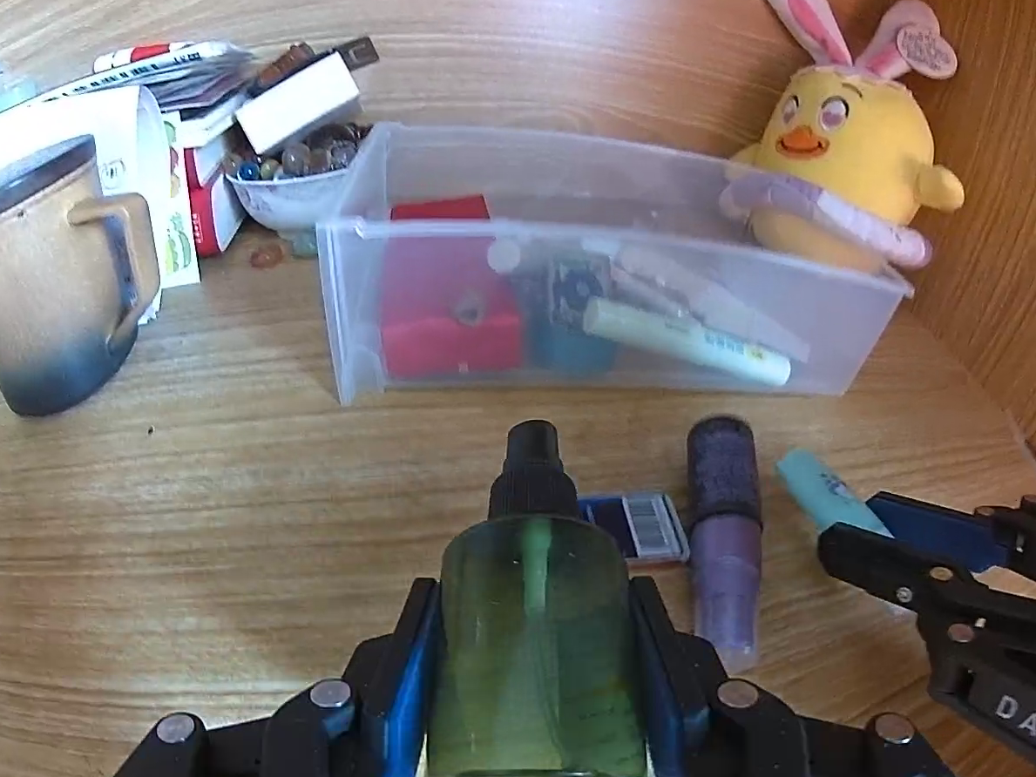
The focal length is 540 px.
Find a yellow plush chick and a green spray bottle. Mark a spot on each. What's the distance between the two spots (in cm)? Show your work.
Yellow plush chick: at (852, 132), depth ≈ 26.3 cm
Green spray bottle: at (533, 714), depth ≈ 7.8 cm
Offset across the image ≈ 33.5 cm
Depth offset = 26.3 - 7.8 = 18.5 cm
Distance = √(offset across the image² + depth offset²) = √(33.5² + 18.5²) = 38.3 cm
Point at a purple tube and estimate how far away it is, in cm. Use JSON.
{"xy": [721, 462], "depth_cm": 17.2}
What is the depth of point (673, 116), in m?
0.361
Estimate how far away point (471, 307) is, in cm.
18.6
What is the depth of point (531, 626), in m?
0.088
